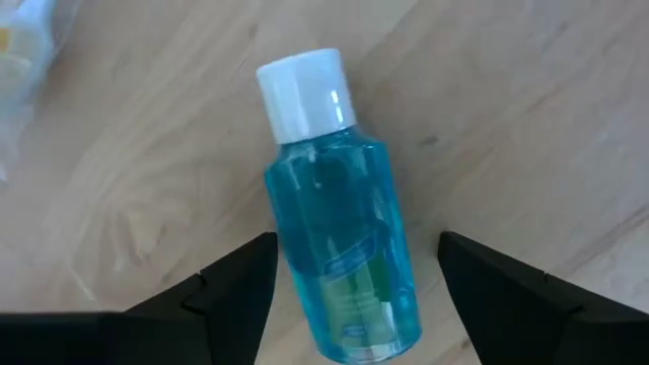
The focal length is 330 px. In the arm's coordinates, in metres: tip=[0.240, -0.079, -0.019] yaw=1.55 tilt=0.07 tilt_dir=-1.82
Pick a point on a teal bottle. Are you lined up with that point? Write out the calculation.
Teal bottle: at (340, 233)
Spot straight below the gripper: (357, 243)
Offset right in the picture ≈ -0.005 m
Offset up in the picture ≈ 0.016 m
Picture right, in the arm's axes = (cos(yaw), sin(yaw)) = (cos(1.55), sin(1.55)) = (0.021, 1.000)
Picture up, in the arm's axes = (-sin(yaw), cos(yaw)) = (-1.000, 0.021)
Move = offset right * picture right + offset up * picture up = -0.005 * (0.021, 1.000) + 0.016 * (-1.000, 0.021) = (-0.016, -0.005) m
Target = tip + move = (0.240, -0.079) + (-0.016, -0.005) = (0.224, -0.084) m
Length of the move = sqrt((-0.016)^2 + (-0.005)^2) = 0.017 m
Lined up (within 0.02 m)? 0.017 < 0.02, so yes
